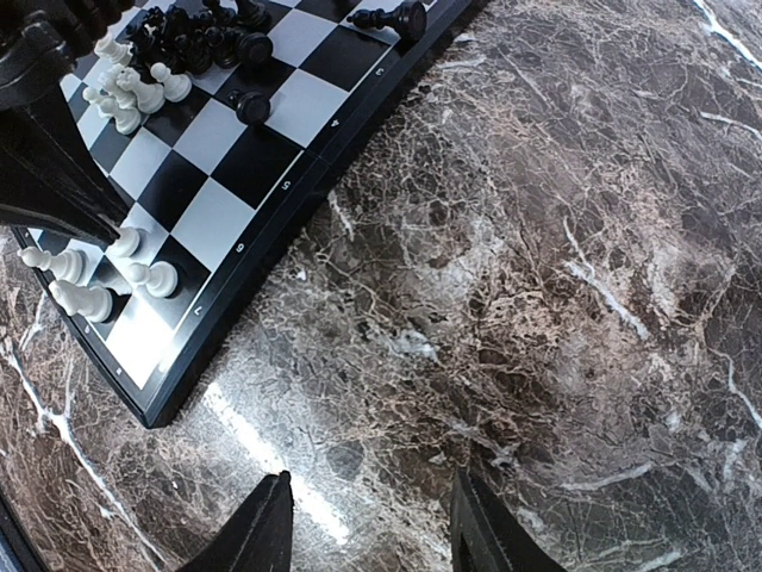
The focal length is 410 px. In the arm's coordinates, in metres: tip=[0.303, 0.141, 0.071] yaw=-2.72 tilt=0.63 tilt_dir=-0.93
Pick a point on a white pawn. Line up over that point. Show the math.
White pawn: pixel (149, 94)
Going straight down, the gripper lands at: (397, 443)
Error right in the picture ≈ -0.122 m
Error up in the picture ≈ 0.163 m
Picture right, in the arm's axes = (cos(yaw), sin(yaw)) = (cos(-2.72), sin(-2.72)) = (-0.912, -0.409)
Picture up, in the arm's axes = (-sin(yaw), cos(yaw)) = (0.409, -0.912)
Move = error right × picture right + error up × picture up = -0.122 × (-0.912, -0.409) + 0.163 × (0.409, -0.912) = (0.178, -0.099) m
Target = tip + move = (0.303, 0.141) + (0.178, -0.099) = (0.481, 0.042) m
Distance to move = √(0.178² + (-0.099)²) = 0.204 m
Lined up before the move (within 0.02 m)? 0.204 ≥ 0.02, so no
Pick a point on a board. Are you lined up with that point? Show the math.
Board: pixel (220, 191)
Going straight down, the gripper lands at: (397, 443)
Error right in the picture ≈ -0.074 m
Error up in the picture ≈ 0.104 m
Picture right, in the arm's axes = (cos(yaw), sin(yaw)) = (cos(-2.72), sin(-2.72)) = (-0.912, -0.409)
Picture up, in the arm's axes = (-sin(yaw), cos(yaw)) = (0.409, -0.912)
Move = error right × picture right + error up × picture up = -0.074 × (-0.912, -0.409) + 0.104 × (0.409, -0.912) = (0.110, -0.065) m
Target = tip + move = (0.303, 0.141) + (0.110, -0.065) = (0.413, 0.076) m
Distance to move = √(0.110² + (-0.065)²) = 0.128 m
Lined up (within 0.02 m)? 0.128 ≥ 0.02, so no
